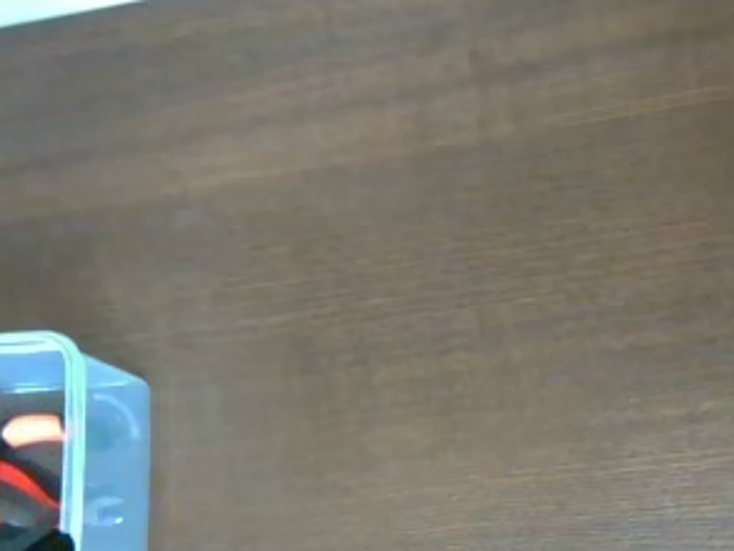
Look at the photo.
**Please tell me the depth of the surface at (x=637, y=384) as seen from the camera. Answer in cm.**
44.5 cm

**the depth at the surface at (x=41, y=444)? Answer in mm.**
519 mm

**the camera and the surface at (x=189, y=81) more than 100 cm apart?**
No

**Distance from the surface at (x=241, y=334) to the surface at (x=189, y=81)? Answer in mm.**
181 mm

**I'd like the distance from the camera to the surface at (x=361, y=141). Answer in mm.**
523 mm

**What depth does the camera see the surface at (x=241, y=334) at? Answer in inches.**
20.0 in

